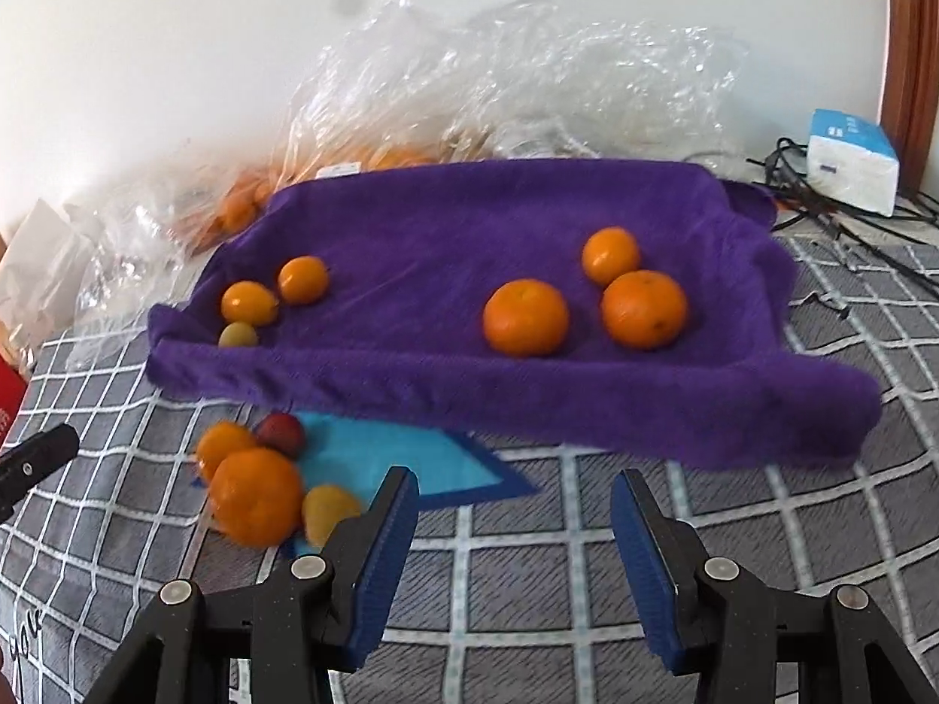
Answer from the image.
Does a rightward nudge carry the red fruit @ (281, 431) toward the centre or away from the centre of the image?

toward the centre

The big orange @ (645, 308) would end up on which side, left or right, if the picture were turned through 360°?

right

Scanning the photo from right to left, which object comes up first: the big orange @ (645, 308) or the red fruit @ (281, 431)?

the big orange

